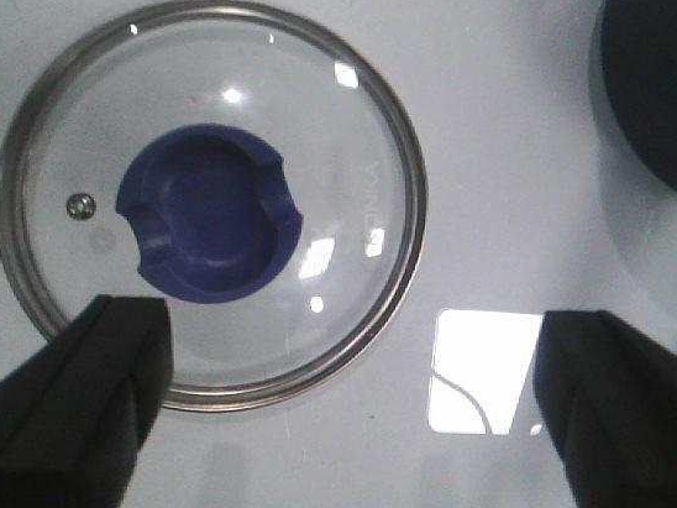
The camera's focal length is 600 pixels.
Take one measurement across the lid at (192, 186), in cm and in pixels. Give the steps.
Actual size ≈ 17.7 cm
Edge pixels: (29, 94), (398, 302)
Size in the image = √((398 - 29)² + (302 - 94)²) = 424 px
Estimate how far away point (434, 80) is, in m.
0.274
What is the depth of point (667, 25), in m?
0.217
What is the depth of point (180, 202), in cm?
21.0
